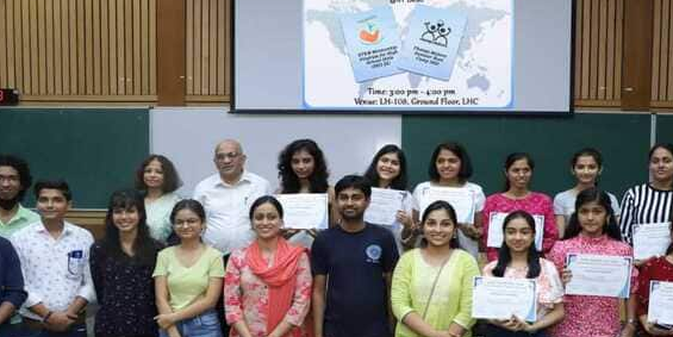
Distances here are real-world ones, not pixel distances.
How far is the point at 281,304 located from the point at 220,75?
11.5 ft

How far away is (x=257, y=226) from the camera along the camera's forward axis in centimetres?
350

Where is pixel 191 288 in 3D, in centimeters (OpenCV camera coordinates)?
(-78, 65, 356)

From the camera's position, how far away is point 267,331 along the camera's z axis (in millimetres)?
3481

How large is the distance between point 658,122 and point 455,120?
76.9 inches

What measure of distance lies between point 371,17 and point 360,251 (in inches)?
129

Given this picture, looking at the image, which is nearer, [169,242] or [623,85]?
[169,242]

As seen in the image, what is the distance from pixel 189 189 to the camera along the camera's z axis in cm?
646

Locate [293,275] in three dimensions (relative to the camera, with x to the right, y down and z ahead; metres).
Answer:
(-0.23, 0.57, 3.51)

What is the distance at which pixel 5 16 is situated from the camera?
6.66m

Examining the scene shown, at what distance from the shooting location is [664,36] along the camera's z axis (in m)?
6.19

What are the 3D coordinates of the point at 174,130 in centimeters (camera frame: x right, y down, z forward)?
(-156, -36, 646)

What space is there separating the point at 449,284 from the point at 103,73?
4.65 m

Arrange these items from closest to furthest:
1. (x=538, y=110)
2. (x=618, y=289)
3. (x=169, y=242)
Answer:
(x=618, y=289)
(x=169, y=242)
(x=538, y=110)

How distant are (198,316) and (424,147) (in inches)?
127

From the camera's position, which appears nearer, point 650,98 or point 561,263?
point 561,263

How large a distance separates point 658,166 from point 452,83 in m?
2.61

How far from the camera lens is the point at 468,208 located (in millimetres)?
3919

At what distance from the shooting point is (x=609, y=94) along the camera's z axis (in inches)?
243

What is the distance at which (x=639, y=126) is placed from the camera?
615 cm

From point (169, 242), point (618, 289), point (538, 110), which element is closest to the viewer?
point (618, 289)

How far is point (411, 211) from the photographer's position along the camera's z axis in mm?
4024

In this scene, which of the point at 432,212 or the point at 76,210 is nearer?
the point at 432,212
